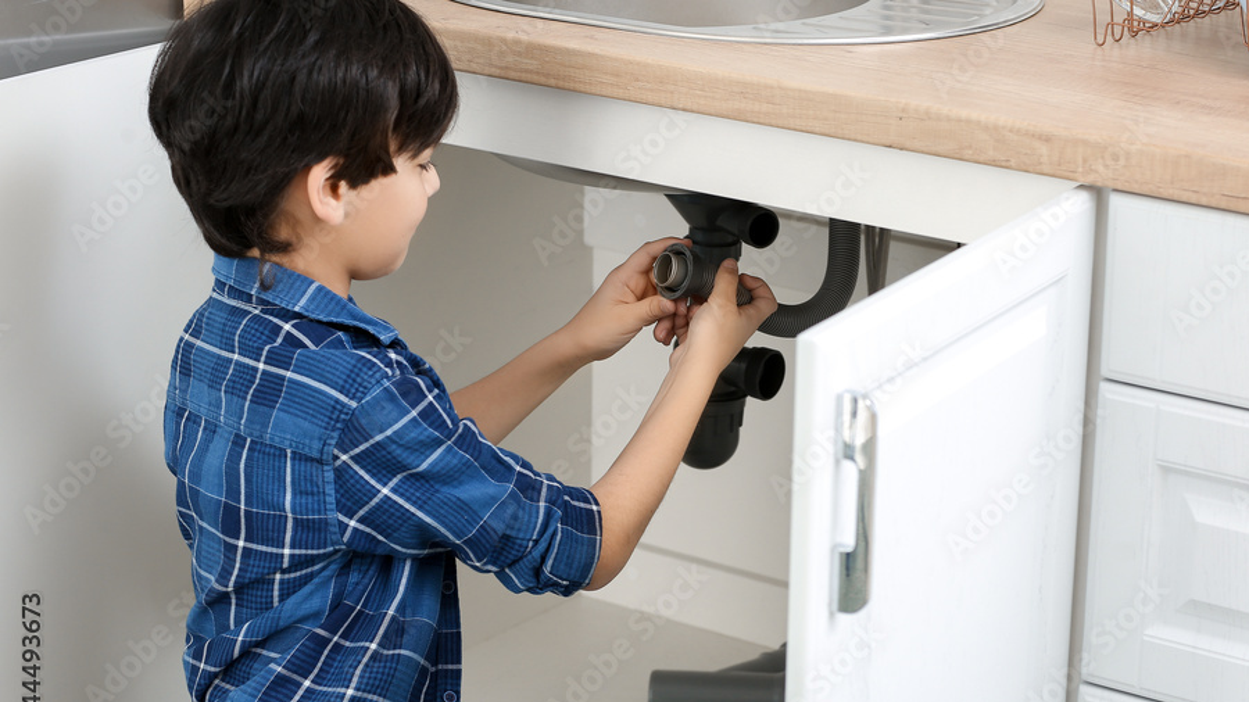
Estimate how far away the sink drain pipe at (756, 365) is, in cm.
278.7
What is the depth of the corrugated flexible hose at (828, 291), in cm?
286.3
